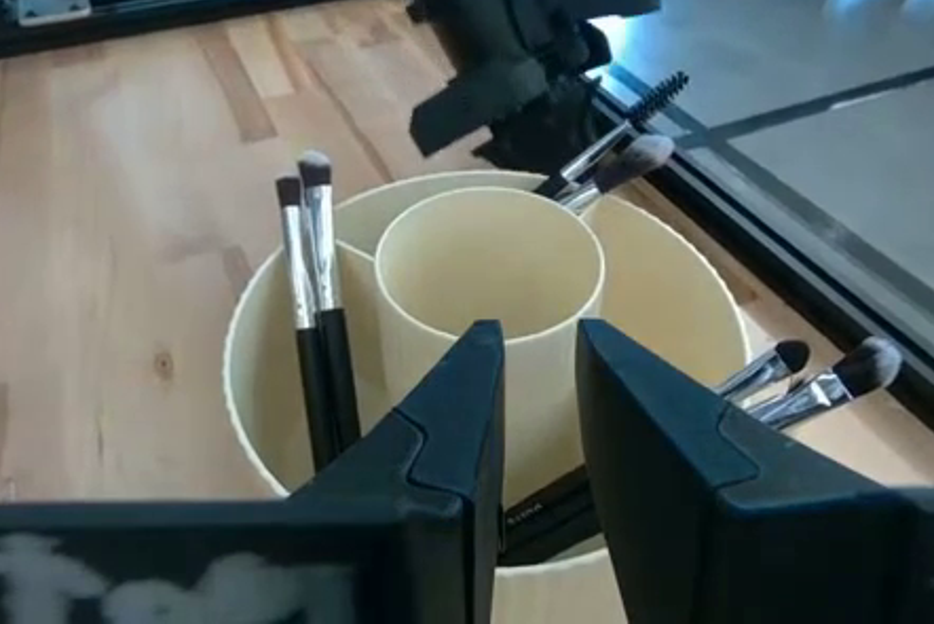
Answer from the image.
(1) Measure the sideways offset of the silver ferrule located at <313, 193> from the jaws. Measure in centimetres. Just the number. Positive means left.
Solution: 6.8
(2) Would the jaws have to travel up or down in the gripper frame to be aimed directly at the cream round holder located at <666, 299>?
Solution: down
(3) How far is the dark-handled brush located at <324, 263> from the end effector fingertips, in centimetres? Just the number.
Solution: 12.6
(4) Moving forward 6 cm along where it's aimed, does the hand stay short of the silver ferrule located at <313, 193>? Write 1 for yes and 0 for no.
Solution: 1
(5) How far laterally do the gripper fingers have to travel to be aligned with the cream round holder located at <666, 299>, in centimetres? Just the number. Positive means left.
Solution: -4.9
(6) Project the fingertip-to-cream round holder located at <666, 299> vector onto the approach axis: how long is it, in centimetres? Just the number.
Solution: 11.3
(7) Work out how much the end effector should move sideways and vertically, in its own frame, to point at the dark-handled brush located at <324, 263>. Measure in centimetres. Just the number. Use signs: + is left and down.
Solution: [6.2, 2.9]
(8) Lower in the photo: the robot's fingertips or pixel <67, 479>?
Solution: pixel <67, 479>
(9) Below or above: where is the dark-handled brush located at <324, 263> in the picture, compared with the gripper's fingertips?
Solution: above
